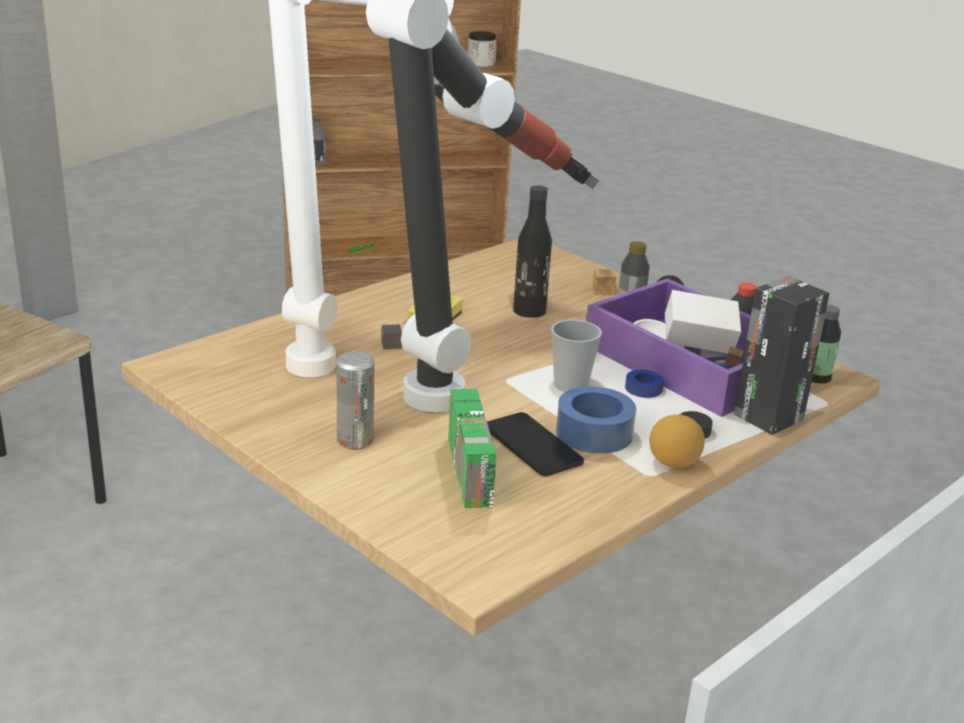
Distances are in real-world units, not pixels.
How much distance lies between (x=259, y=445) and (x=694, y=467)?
0.620m

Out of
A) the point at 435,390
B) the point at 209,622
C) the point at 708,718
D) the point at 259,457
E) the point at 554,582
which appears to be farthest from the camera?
the point at 209,622

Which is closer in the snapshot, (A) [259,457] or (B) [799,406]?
(A) [259,457]

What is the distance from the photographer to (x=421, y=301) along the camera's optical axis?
172.1cm

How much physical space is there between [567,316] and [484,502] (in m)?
0.633

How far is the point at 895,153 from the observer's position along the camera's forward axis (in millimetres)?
6176

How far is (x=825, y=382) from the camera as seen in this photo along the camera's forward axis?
76.62 inches

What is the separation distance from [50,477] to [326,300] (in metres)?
1.631

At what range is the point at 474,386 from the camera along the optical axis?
1.877m

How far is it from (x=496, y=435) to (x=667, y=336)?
36.1cm

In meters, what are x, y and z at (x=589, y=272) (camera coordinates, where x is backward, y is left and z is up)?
(-2.310, -0.208, 0.173)

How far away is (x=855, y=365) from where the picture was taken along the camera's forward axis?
396.0cm

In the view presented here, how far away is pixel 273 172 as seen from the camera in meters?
5.405

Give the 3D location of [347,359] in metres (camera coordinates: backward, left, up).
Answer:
(-1.645, 0.186, 0.003)

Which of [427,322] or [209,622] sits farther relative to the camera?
[209,622]

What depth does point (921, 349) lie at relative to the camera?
4.103 meters

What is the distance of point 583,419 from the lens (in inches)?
66.98
